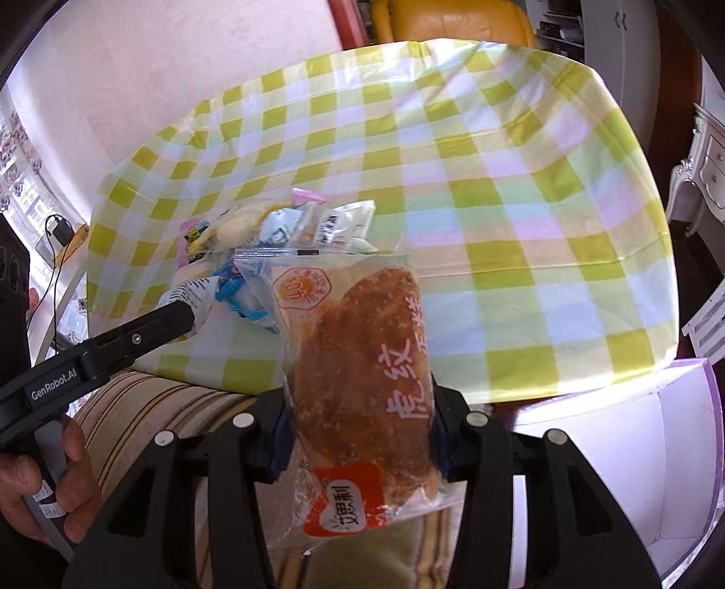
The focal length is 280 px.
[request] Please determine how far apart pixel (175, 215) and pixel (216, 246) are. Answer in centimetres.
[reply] It's about 26.7 cm.
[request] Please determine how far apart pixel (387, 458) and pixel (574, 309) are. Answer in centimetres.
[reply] It's about 20.6 cm.
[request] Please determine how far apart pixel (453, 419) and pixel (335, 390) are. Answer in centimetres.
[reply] It's about 3.8 cm.
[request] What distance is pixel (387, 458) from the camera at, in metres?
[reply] Roughly 0.073 m.
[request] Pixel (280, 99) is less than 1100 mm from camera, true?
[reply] yep
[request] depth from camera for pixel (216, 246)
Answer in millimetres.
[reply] Roughly 302 mm.
